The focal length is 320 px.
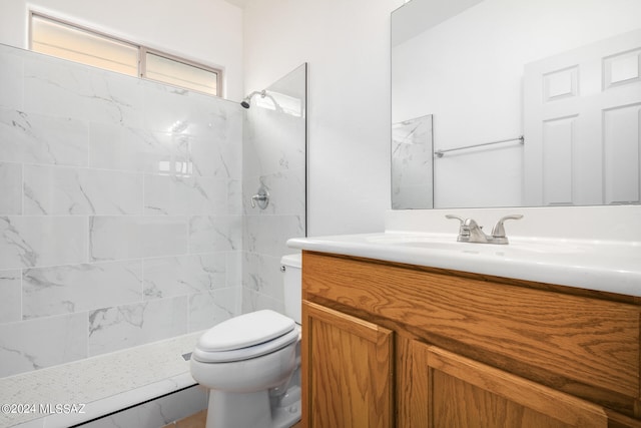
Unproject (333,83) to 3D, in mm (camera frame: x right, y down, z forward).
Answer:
(67, -696, 1687)

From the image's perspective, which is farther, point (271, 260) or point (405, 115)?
point (271, 260)

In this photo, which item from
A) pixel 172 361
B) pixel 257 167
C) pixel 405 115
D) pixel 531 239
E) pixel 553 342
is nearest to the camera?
pixel 553 342

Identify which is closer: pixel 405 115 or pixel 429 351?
pixel 429 351

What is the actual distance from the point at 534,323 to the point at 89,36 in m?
2.64

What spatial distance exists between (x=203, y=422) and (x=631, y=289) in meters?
1.70

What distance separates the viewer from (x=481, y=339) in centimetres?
58

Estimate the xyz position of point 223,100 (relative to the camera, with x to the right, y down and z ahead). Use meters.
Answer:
(-0.73, -0.85, 2.38)

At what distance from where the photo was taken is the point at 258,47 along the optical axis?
232 centimetres

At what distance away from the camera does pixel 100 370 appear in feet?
5.67

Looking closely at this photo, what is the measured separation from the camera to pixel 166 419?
1.49 m

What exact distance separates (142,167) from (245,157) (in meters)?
0.71

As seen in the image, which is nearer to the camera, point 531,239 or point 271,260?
point 531,239

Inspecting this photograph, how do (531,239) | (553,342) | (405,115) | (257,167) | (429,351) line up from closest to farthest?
(553,342), (429,351), (531,239), (405,115), (257,167)

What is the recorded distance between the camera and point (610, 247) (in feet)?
2.68

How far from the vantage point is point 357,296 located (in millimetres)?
824

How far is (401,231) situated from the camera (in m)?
1.33

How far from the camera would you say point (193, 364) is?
1.18 metres

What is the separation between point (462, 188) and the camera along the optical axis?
1178 millimetres

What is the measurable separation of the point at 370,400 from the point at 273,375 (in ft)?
1.90

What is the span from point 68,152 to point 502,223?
2.21 meters

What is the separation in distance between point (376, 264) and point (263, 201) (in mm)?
1509

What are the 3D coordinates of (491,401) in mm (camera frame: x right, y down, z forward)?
(309, 339, 571)
